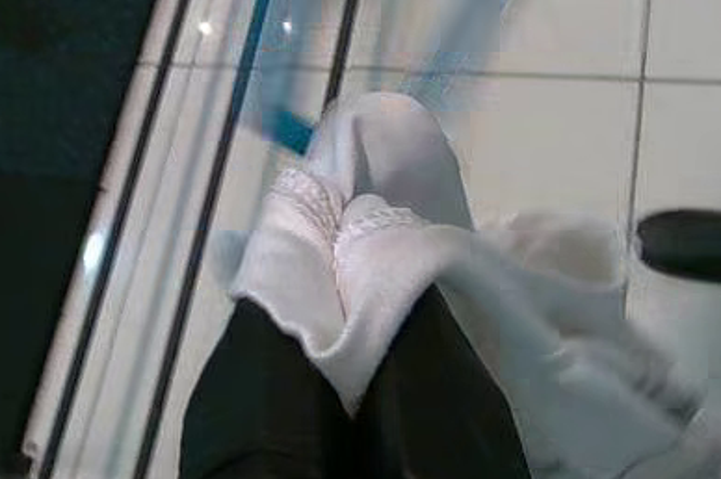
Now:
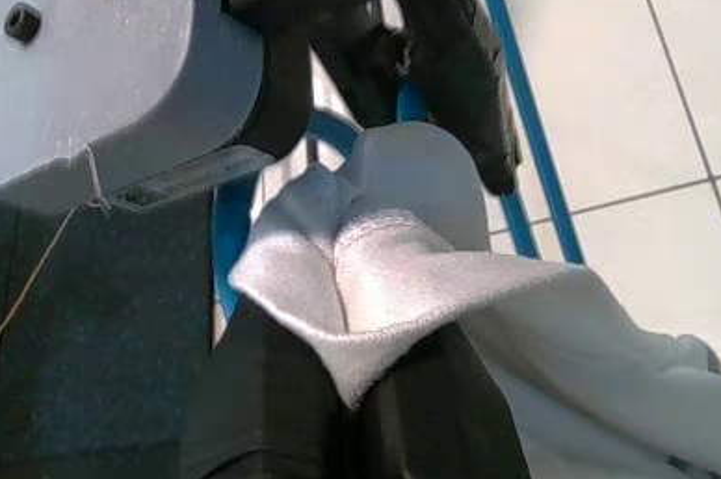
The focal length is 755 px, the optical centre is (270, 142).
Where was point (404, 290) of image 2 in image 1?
on the gripper
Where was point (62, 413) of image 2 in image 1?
out of view
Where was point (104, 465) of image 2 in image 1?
out of view
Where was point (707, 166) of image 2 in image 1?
[643, 66]
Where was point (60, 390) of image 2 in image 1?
out of view
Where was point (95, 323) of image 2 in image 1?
[14, 53]
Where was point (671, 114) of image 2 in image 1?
[631, 10]
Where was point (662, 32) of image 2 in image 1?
out of view
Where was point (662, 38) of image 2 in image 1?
out of view
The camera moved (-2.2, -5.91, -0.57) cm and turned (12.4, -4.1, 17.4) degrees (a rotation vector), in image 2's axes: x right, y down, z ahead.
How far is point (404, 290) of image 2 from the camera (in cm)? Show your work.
Same point in image 1: it moves with the camera, so can't triangulate
Estimated depth ≈ 7.4 cm
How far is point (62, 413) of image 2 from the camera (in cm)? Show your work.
Same point in image 1: out of view, so can't triangulate
Estimated depth ≈ 110.3 cm
